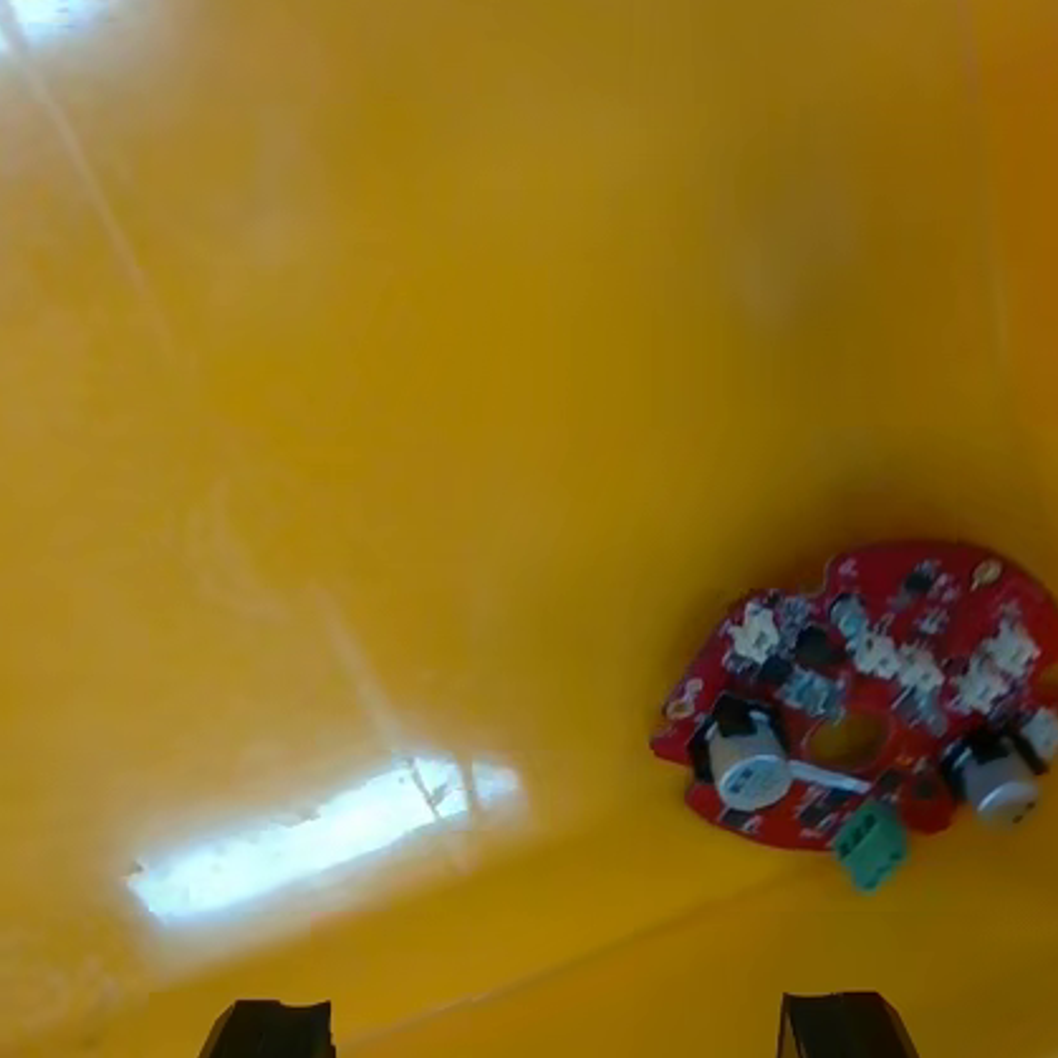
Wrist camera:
To set a cup down right next to the red circuit board at [935, 647], which side of the image should it go on, right or left? Right.
If the robot was trying to centre the red circuit board at [935, 647], did its aim overshoot to the left? Yes.
